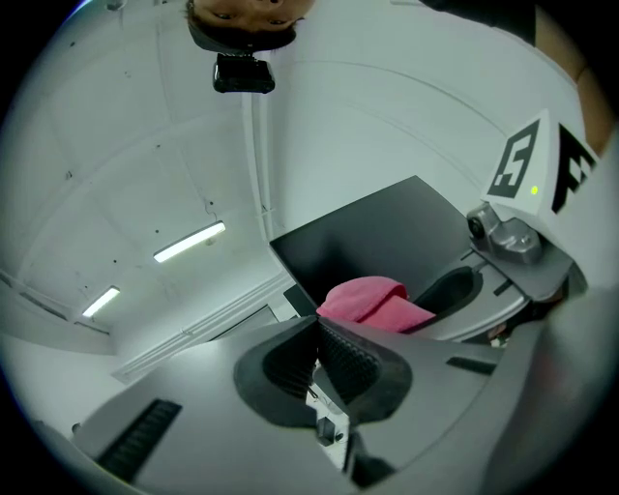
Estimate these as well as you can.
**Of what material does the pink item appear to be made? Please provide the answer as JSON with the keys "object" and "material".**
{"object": "pink item", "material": "fabric"}

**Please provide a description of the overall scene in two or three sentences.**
The photo is a wide-angle, tilted view of a room with white walls and a pale ceiling, with gripper jaws in the foreground. A soft pink item lies just beyond the jaws, in front of a large dark panel that resembles a monitor. Part of a person's face is visible at the top, and a white piece with black-and-white markers is on the right.

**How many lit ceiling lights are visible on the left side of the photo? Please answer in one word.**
Two

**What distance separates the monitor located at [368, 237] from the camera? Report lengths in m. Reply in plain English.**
About 0.23m from the camera.

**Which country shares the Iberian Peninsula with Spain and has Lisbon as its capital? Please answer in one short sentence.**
The country is Portugal.

